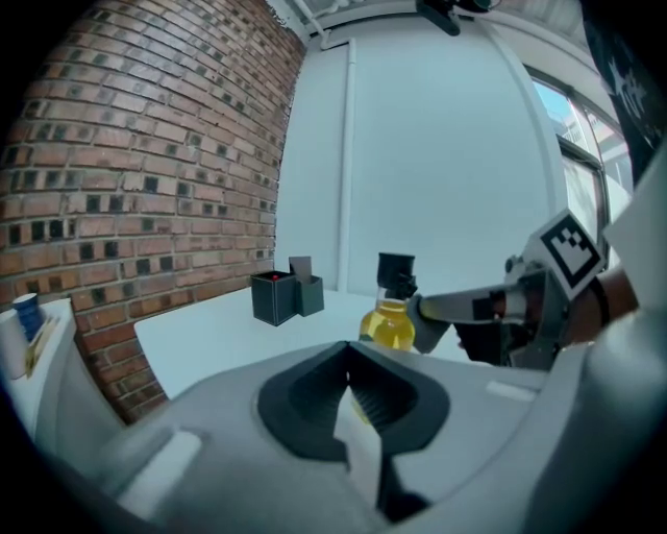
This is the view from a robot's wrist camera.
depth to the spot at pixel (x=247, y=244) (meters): 0.629
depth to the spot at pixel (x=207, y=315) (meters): 0.338
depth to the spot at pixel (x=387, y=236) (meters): 0.581
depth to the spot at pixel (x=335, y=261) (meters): 0.658
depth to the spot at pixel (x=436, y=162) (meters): 0.476
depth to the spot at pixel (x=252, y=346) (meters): 0.265
